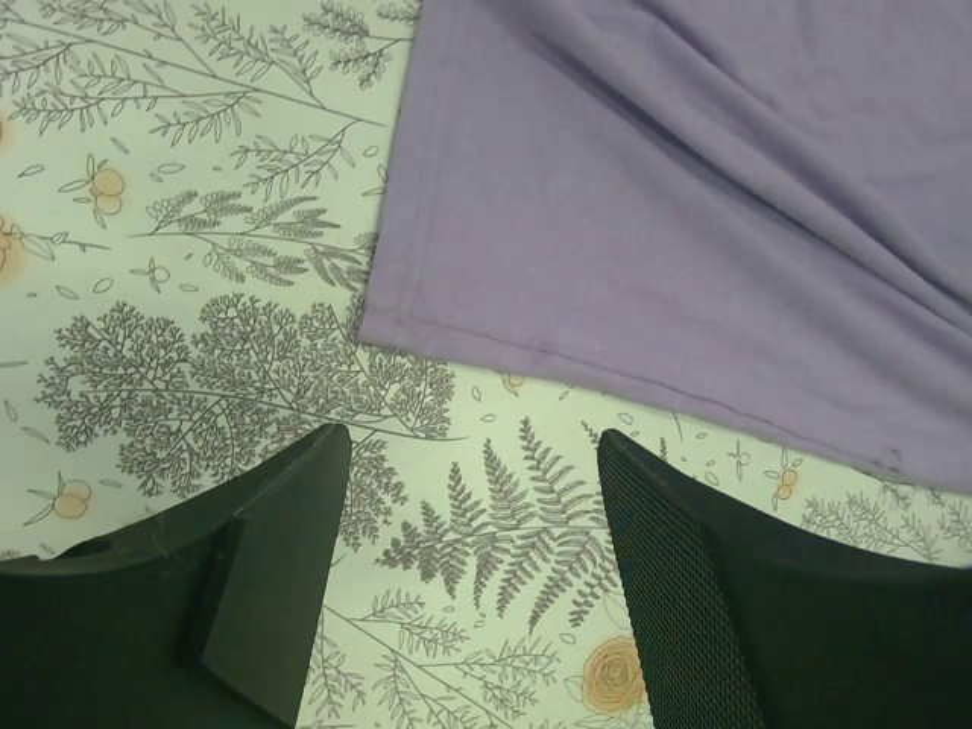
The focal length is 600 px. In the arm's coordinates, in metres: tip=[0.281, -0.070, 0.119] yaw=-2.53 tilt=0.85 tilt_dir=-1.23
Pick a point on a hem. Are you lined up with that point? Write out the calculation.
Hem: pixel (550, 368)
Spot straight below the gripper: (398, 396)
Gap right in the image ≈ 0.068 m
Gap up in the image ≈ 0.011 m
Image right, in the arm's axes = (cos(yaw), sin(yaw)) = (cos(-2.53), sin(-2.53)) = (-0.819, -0.574)
Image up, in the arm's axes = (-sin(yaw), cos(yaw)) = (0.574, -0.819)
Move = gap right · image right + gap up · image up = 0.068 · (-0.819, -0.574) + 0.011 · (0.574, -0.819) = (-0.049, -0.048) m
Target = tip + move = (0.281, -0.070) + (-0.049, -0.048) = (0.232, -0.118) m
Length of the move = √((-0.049)² + (-0.048)²) = 0.069 m
Lined up (within 0.02 m)? 0.069 ≥ 0.02, so no
